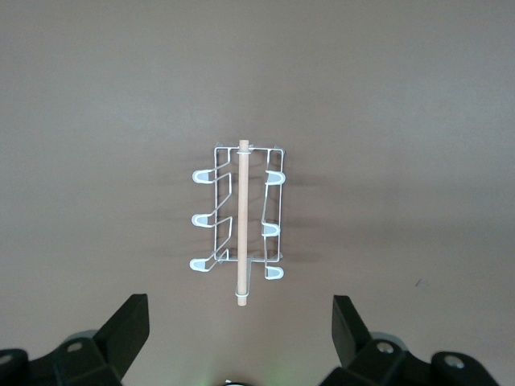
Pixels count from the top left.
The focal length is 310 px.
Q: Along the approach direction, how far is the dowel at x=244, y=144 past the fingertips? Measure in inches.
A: 11.1
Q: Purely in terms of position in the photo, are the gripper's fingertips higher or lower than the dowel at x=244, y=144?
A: lower
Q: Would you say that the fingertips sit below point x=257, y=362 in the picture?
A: no
